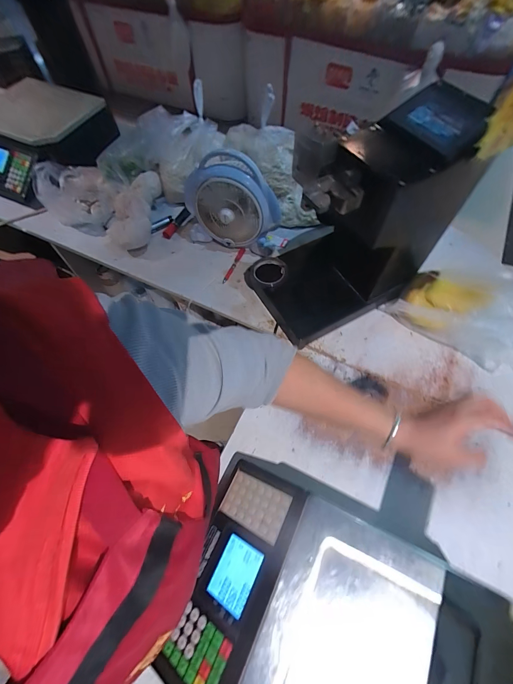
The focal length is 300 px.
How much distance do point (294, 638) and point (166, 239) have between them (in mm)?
955

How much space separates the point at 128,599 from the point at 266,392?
9.20 inches

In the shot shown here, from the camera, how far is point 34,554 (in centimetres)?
15.5

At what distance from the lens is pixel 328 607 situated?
0.398m

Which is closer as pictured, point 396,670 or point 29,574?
point 29,574

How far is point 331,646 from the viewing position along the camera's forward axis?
38.2 cm

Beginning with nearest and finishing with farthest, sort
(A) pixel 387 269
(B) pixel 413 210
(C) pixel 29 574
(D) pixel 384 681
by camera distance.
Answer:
(C) pixel 29 574
(D) pixel 384 681
(B) pixel 413 210
(A) pixel 387 269

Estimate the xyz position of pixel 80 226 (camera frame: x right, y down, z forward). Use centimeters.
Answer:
(-54.6, -35.8, 93.0)

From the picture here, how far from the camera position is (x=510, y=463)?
0.604m

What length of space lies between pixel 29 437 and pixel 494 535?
75.7 cm

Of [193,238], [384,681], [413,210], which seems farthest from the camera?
[193,238]

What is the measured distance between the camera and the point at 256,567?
0.458 meters

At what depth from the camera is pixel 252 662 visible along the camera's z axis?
0.373 meters

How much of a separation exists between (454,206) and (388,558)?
0.600 meters

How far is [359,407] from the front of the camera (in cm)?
40.3

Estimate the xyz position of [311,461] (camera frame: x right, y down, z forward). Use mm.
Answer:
(114, 250, 623)

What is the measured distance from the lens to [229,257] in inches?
35.00

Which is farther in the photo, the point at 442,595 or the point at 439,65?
the point at 439,65

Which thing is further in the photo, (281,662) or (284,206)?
(284,206)

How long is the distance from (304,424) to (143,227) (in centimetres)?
70.1

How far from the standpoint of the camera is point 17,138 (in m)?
0.936

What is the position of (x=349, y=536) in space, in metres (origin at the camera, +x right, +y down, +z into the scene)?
(0.135, 0.283, 0.436)

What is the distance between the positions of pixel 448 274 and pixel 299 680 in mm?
731
